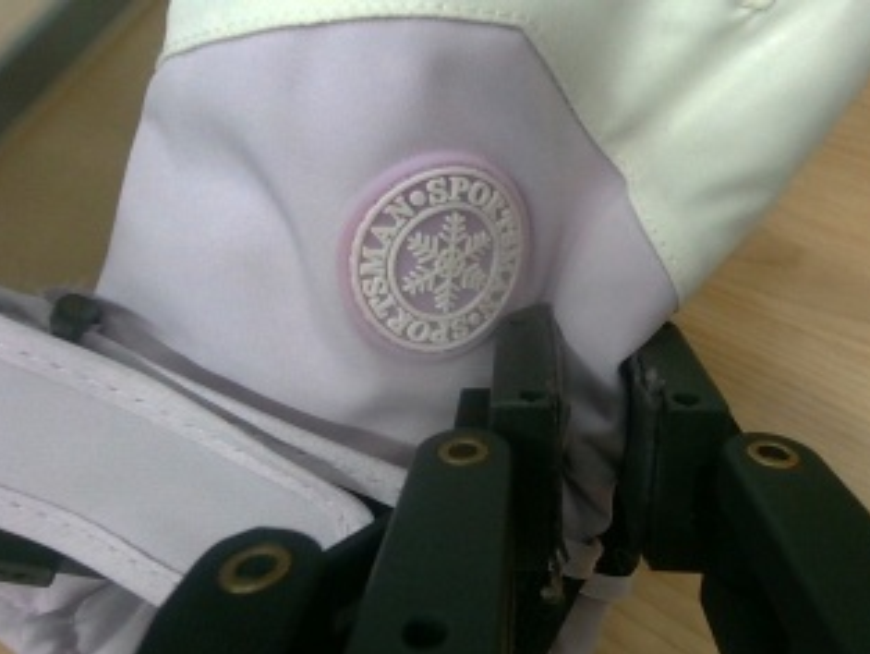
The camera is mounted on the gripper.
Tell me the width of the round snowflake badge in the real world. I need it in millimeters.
Around 27 mm, I'd say.
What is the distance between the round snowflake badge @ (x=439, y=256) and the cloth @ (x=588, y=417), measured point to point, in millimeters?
Straight line: 33 mm.
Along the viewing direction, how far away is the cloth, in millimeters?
The depth is 91 mm.
